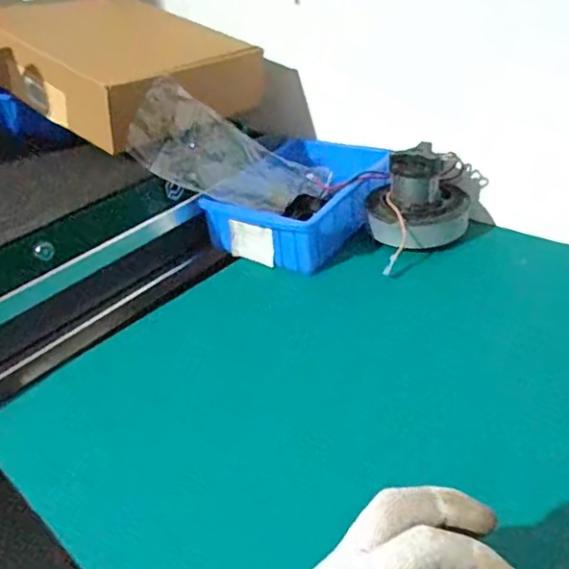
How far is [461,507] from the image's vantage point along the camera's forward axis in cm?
26.3

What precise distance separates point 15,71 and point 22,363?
0.421m

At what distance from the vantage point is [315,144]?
853 mm

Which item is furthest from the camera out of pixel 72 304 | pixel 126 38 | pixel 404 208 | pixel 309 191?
pixel 126 38

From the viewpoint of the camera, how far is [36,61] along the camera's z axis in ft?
2.360

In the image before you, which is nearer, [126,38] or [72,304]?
[72,304]

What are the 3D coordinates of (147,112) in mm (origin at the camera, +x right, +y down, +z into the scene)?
(-164, -205, 671)

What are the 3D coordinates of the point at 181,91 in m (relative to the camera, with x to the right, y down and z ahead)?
(-0.128, -0.239, 0.696)

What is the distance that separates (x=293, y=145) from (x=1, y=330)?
1.533 ft

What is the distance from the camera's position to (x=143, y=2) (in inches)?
41.45

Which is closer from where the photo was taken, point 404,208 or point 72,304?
point 72,304

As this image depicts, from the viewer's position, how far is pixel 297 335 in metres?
0.709

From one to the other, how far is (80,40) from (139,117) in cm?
28.9

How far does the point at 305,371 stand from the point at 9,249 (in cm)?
36.4

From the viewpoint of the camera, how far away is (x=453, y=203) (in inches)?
27.37

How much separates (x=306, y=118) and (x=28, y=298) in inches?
19.68

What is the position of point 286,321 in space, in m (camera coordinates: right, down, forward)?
(0.003, 0.047, 0.706)

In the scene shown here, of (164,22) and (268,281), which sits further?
(164,22)

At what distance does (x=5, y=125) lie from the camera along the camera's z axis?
0.828 m

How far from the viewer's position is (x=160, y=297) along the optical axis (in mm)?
710

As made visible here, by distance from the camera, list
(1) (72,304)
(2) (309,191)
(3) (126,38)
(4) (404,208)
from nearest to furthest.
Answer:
(1) (72,304), (4) (404,208), (2) (309,191), (3) (126,38)

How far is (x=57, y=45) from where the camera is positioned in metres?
0.801
